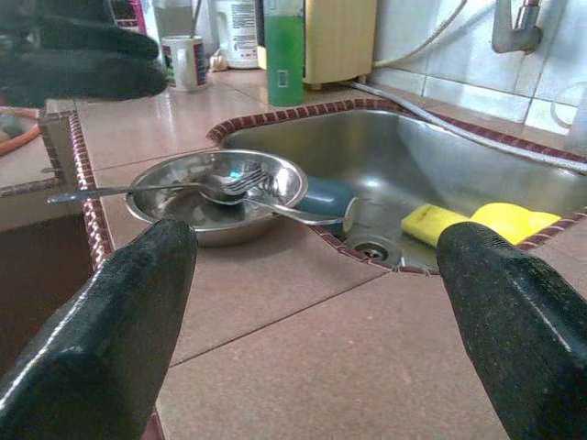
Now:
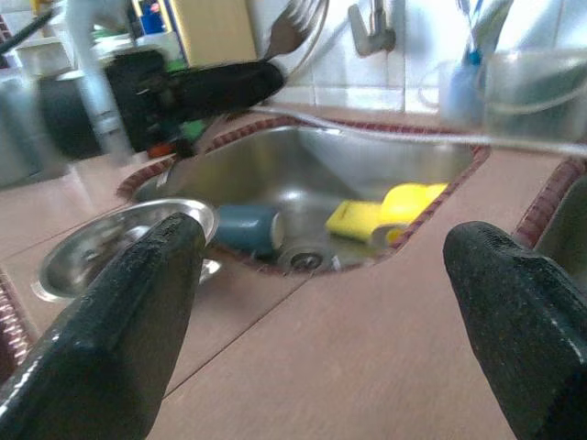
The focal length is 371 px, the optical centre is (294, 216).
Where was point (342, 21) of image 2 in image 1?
[483, 10]
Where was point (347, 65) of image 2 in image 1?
[472, 60]
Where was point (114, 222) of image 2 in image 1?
[204, 160]
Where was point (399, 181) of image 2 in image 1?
[496, 198]
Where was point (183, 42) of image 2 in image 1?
[307, 0]
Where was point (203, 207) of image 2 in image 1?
[292, 168]
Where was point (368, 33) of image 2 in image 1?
[512, 27]
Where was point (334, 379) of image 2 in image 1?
[401, 387]
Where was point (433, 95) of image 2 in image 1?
[567, 114]
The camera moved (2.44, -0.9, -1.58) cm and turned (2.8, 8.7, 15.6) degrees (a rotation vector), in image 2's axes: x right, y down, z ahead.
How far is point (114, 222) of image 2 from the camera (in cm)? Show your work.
Match in image 1: (204, 160)
Lens distortion: small
Without the rotation = (204, 160) rotated by (-2.8, -8.7, -15.6) degrees = (133, 211)
Parallax in x = 133 - 114 = 19 px
Pixels from centre = 133 - 294 = -161 px
Depth = (focal length * move right - pixels from centre * move ahead) / parallax = (371 * 2.44 - (-161) * (-1.58)) / 19 = (905.24 - 254.38) / 19 = 650.86 / 19 = 34.3 cm
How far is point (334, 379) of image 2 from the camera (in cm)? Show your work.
Match in image 1: (401, 387)
Lens distortion: small
Without the rotation = (401, 387) rotated by (-2.8, -8.7, -15.6) degrees = (387, 375)
Parallax in x = 387 - 334 = 53 px
Pixels from centre = 387 - 294 = 93 px
Depth = (focal length * move right - pixels from centre * move ahead) / parallax = (371 * 2.44 - 93 * (-1.58)) / 53 = (905.24 - (-146.94)) / 53 = 1052.18 / 53 = 19.9 cm
